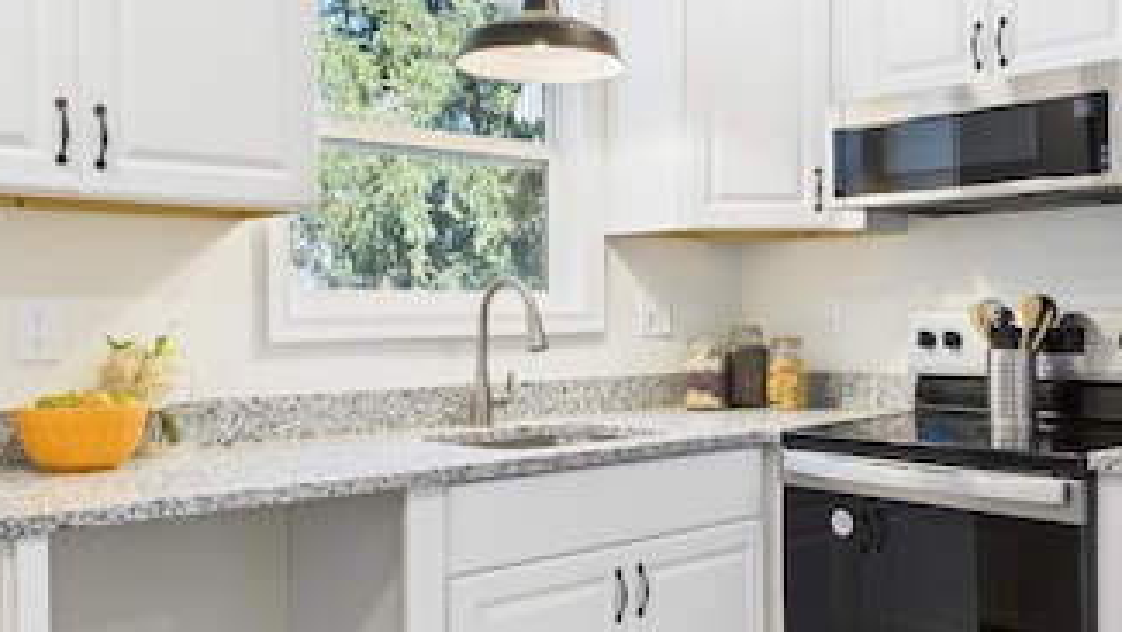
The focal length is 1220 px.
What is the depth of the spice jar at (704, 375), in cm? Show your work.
Edges: (705, 340), (704, 411)
Real span ≈ 19.9 cm
Span in the image = √((705 - 704)² + (411 - 340)²) = 71 px
Distance = focal length · real span / span in the image = 1220 · 19.9 / 71 = 341.9 cm
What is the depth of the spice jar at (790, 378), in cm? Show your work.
Edges: (788, 337), (787, 411)
Real span ≈ 21.1 cm
Span in the image = √((788 - 787)² + (411 - 337)²) = 74 px
Distance = focal length · real span / span in the image = 1220 · 21.1 / 74 = 347.9 cm
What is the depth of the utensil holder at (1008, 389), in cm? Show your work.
Edges: (1011, 348), (1011, 429)
Real span ≈ 18.8 cm
Span in the image = 429 - 348 = 81 px
Distance = focal length · real span / span in the image = 1220 · 18.8 / 81 = 283.2 cm
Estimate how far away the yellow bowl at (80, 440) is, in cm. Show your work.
Edges: (16, 437), (146, 427)
Real span ≈ 23.1 cm
Span in the image = √((146 - 16)² + (437 - 427)²) = 130 px
Distance = focal length · real span / span in the image = 1220 · 23.1 / 130 = 216.8 cm
